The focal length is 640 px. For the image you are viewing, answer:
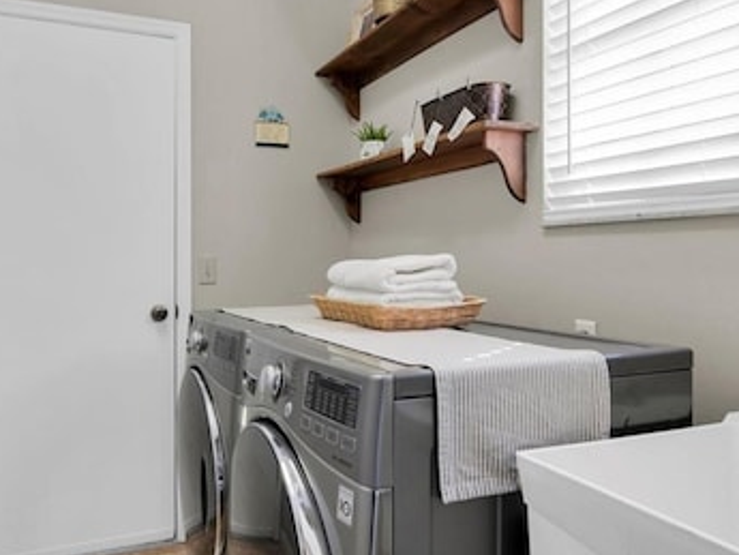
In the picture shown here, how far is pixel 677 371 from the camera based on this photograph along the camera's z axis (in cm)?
122

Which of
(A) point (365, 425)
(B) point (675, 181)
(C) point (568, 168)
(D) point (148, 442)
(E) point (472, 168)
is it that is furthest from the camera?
(D) point (148, 442)

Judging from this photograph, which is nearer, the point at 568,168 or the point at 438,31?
the point at 568,168

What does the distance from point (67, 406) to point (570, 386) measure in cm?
199

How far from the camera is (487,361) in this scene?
1077mm

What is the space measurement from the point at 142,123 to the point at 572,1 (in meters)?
1.66

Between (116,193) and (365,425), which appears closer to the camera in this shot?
(365,425)

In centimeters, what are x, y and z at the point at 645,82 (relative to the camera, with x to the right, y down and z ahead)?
(62, -44, 148)

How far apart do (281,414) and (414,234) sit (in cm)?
133

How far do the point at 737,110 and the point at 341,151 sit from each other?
6.17 ft

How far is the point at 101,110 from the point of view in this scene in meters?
2.44

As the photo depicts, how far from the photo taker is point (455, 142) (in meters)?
1.92

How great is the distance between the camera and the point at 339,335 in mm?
1426

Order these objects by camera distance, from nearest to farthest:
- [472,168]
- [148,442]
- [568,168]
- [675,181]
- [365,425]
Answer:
[365,425], [675,181], [568,168], [472,168], [148,442]

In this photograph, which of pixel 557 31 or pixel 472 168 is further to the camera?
pixel 472 168

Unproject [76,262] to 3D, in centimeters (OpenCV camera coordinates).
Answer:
(-111, -6, 240)

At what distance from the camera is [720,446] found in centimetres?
107

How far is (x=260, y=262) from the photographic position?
277 centimetres

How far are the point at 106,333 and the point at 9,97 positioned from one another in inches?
36.9

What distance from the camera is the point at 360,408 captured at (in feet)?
3.20

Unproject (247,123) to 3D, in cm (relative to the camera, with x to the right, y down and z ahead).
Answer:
(-53, -67, 274)

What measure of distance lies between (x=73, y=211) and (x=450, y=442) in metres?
1.94

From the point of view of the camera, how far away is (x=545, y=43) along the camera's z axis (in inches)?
69.0
